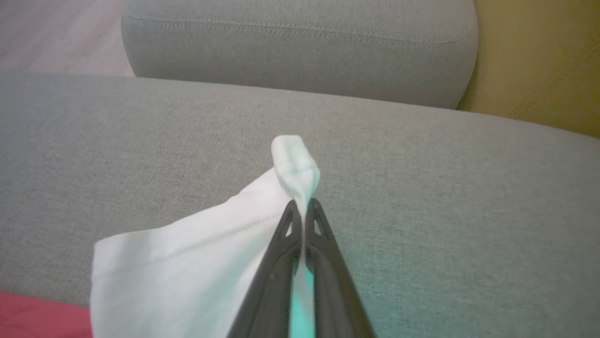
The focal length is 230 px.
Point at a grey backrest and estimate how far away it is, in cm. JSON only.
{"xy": [300, 47], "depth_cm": 32.0}
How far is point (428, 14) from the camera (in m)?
0.295
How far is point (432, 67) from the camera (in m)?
0.316
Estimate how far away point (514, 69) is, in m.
0.289
